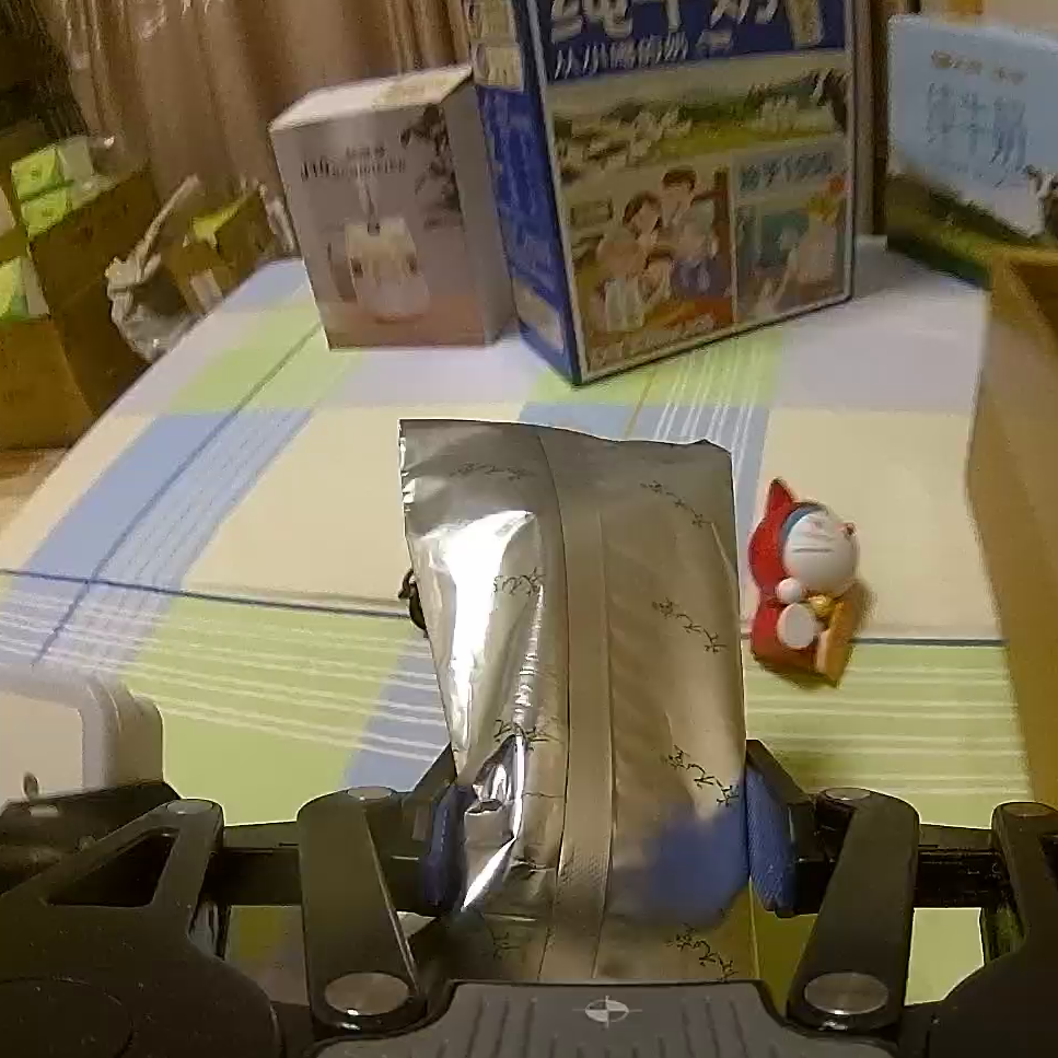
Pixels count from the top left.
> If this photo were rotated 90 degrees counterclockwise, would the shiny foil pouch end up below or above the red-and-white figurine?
below
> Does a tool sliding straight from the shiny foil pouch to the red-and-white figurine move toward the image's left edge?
no
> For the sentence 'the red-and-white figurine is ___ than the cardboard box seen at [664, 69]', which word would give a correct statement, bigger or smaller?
smaller
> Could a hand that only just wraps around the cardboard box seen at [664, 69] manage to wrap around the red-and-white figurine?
yes
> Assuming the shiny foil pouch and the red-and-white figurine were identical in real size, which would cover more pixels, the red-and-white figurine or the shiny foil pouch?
the shiny foil pouch
